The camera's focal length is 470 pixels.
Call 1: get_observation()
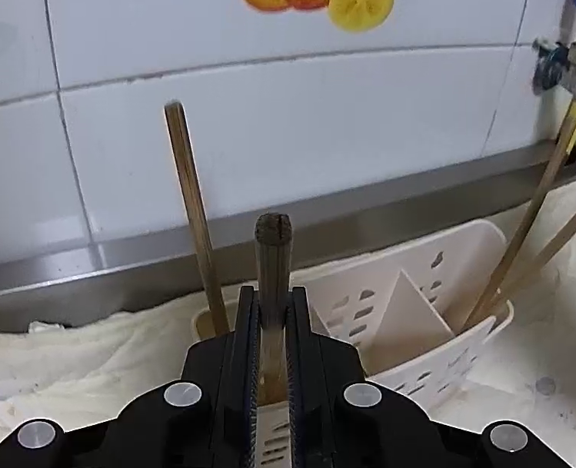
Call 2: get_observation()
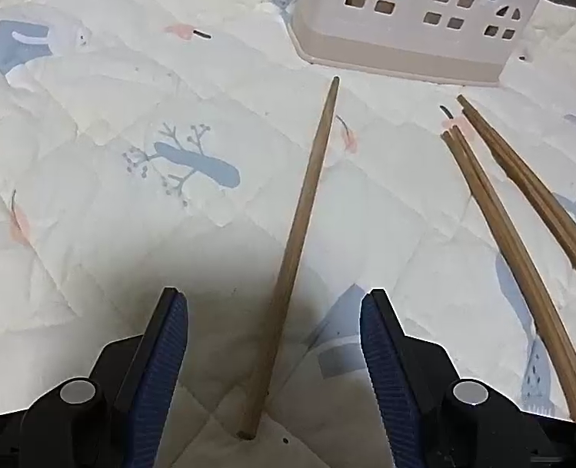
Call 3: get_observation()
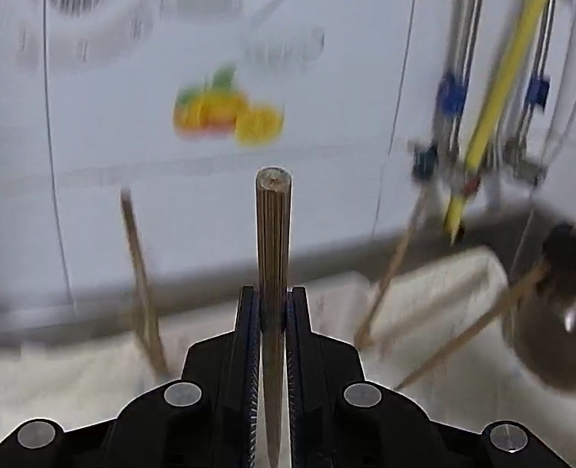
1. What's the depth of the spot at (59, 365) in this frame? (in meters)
roughly 0.358 m
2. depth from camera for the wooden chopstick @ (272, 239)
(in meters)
roughly 0.106 m
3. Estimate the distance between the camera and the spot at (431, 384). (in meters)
roughly 0.490 m
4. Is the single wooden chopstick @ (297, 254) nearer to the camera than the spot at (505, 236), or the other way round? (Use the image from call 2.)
the single wooden chopstick @ (297, 254)
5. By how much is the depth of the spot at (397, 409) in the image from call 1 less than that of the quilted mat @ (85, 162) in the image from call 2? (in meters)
0.135 m
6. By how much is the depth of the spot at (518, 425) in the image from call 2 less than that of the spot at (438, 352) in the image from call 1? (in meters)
0.148 m
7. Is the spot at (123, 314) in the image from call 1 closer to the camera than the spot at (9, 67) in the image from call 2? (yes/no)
no
